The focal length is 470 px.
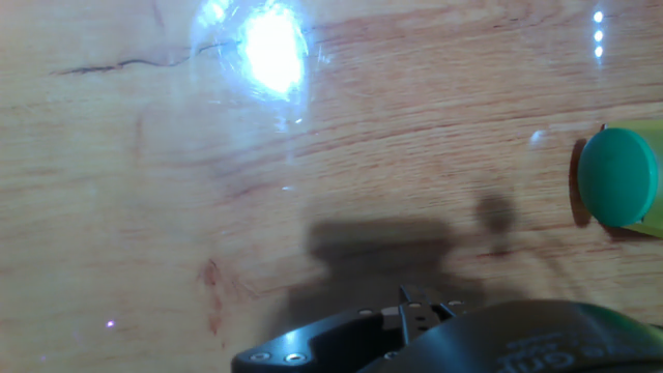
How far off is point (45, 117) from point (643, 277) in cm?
42.1

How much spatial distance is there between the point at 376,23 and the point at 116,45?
0.16 meters

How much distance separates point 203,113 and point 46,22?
0.10m

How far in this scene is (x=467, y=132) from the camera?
31.8 cm

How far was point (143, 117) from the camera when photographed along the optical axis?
0.29 m

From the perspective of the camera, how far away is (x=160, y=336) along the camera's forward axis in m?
0.31

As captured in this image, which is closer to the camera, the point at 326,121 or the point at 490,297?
the point at 326,121

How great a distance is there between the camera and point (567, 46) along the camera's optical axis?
12.51 inches

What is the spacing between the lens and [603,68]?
1.057ft

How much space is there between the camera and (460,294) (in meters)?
0.33

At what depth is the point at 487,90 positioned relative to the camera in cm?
31.6

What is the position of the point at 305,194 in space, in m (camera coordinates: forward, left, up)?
(0.311, 0.022, -0.004)

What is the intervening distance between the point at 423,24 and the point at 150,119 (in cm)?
18.5

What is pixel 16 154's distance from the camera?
11.39 inches

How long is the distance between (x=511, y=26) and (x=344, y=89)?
119mm

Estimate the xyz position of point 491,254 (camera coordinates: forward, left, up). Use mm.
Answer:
(330, -108, -46)

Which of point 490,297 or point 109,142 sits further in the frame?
point 490,297

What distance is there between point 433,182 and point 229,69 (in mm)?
153

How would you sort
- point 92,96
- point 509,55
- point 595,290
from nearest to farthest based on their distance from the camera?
1. point 92,96
2. point 509,55
3. point 595,290

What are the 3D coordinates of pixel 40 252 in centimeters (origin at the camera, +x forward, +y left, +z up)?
(29.8, 18.8, -4.0)

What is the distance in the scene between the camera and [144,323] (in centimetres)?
31.1

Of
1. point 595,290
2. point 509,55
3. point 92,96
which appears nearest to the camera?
point 92,96
